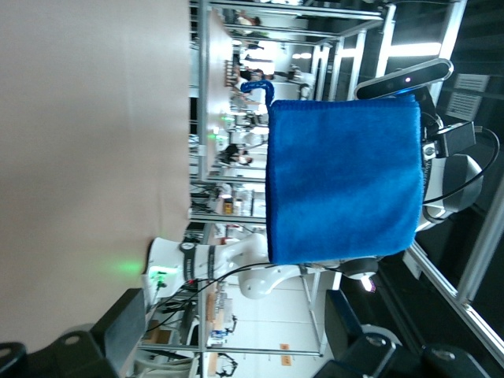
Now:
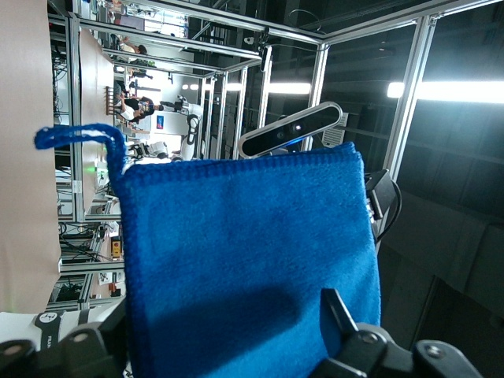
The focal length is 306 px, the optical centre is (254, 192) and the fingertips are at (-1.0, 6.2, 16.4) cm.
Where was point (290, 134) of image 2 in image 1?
[399, 85]
